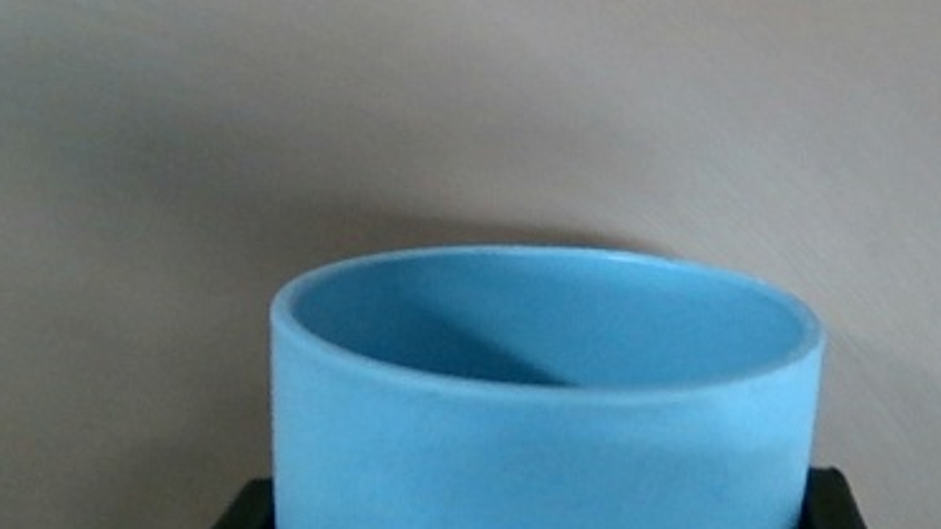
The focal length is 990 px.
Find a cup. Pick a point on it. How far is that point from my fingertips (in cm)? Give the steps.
Where the fingertips would meet: pixel (546, 509), depth ≈ 16.4 cm
Cup: pixel (540, 451), depth ≈ 11.1 cm
Ahead = object depth - fingertip depth = 11.1 - 16.4 = -5.3 cm
Right of the fingertips ≈ 0.3 cm
Down from the fingertips ≈ -2.6 cm
Distance = √(ahead² + right² + down²) = √((-5.3)² + 0.3² + (-2.6)²) = 5.9 cm
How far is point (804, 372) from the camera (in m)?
0.132
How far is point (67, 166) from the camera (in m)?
0.198
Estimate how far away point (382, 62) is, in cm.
20.4
